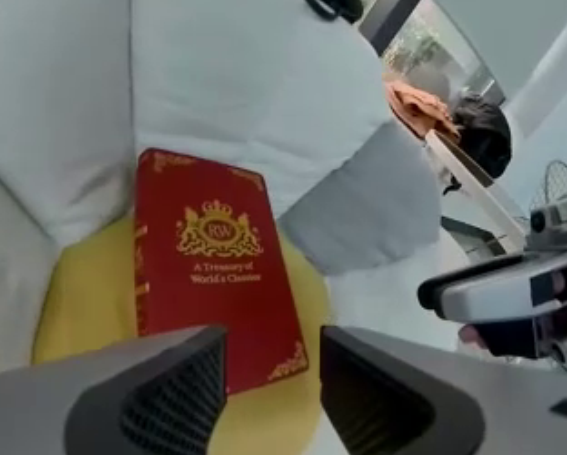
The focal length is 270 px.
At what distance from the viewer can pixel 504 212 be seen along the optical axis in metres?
0.440

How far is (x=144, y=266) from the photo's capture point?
0.788 ft

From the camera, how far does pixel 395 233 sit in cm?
47.6

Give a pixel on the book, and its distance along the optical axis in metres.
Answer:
[213,266], 0.286 metres

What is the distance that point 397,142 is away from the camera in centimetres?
46.6

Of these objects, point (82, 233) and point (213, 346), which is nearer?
point (213, 346)

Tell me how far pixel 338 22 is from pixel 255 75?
179 mm

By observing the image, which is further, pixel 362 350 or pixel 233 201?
pixel 233 201

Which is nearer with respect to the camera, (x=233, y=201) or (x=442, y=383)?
(x=442, y=383)

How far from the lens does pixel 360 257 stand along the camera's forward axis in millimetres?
485

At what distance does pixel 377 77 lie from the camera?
428 mm

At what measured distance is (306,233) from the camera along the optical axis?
18.68 inches

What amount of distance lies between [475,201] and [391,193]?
19.1cm

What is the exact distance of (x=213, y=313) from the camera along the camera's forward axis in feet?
0.859

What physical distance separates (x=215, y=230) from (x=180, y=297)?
0.289 ft

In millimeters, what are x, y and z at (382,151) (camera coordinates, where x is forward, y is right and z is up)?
(461, 177, 132)

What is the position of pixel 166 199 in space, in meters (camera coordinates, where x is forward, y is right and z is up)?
(0.283, -0.127, 0.029)

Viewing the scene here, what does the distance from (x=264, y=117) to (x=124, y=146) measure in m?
0.192
